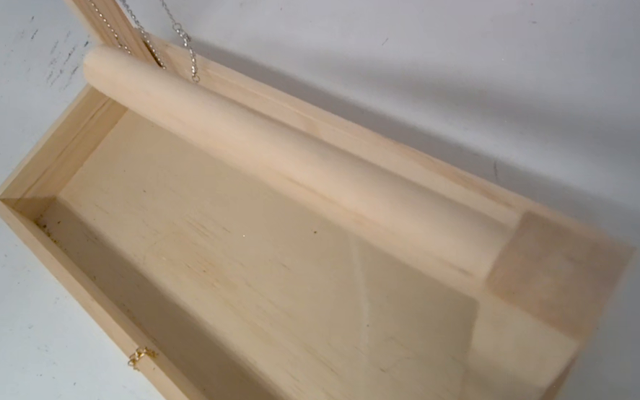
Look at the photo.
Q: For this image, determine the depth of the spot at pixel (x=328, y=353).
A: ~23.7 cm
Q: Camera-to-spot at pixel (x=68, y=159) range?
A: ~31.0 cm
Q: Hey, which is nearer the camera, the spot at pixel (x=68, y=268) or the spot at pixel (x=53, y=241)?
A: The spot at pixel (x=68, y=268)
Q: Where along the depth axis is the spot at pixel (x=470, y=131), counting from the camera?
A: ~27.9 cm
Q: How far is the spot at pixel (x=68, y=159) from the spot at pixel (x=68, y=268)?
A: ~9.1 cm
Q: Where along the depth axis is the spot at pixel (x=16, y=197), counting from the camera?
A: ~28.8 cm
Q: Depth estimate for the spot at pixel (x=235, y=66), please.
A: ~33.8 cm
